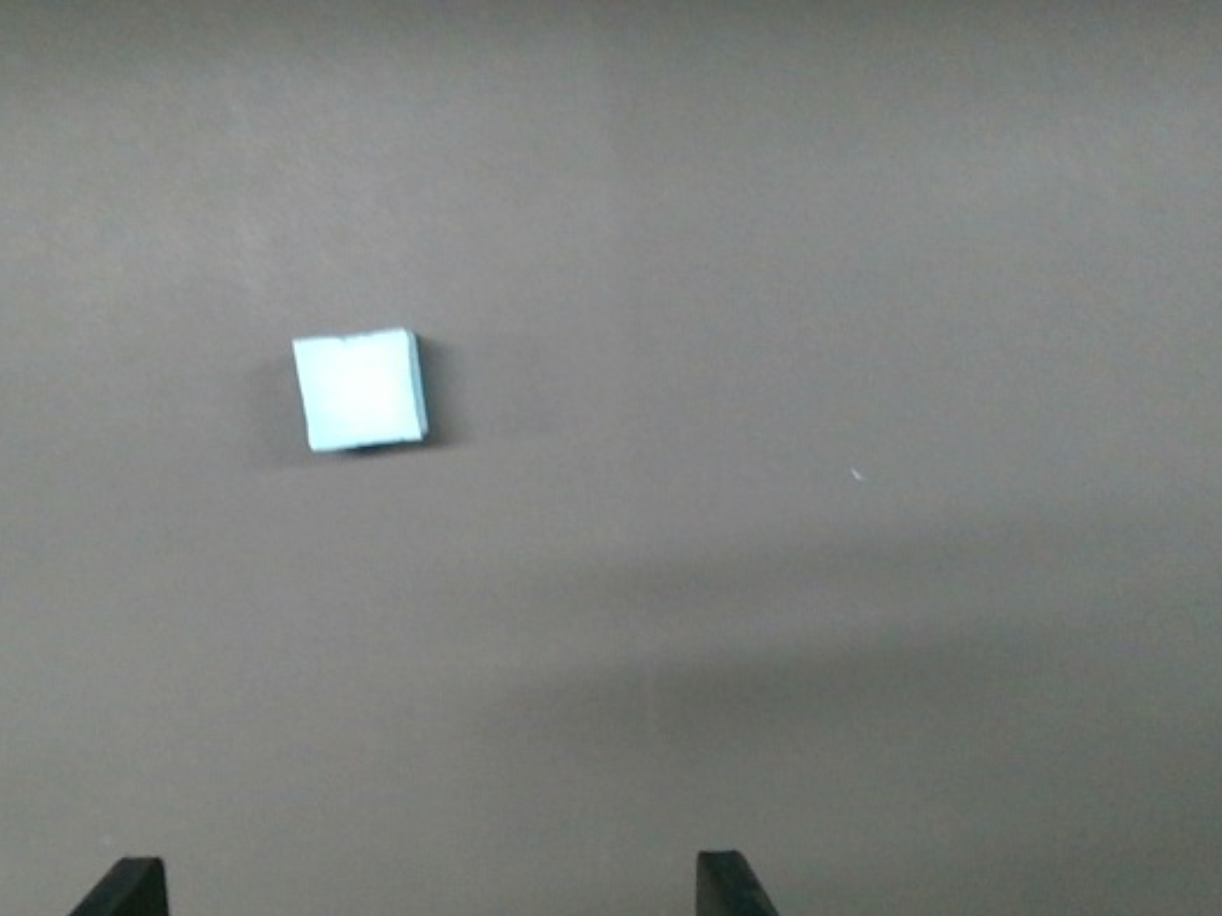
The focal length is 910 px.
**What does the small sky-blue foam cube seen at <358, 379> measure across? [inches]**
2.6 in

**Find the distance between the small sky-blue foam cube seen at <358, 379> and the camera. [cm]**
48.9 cm

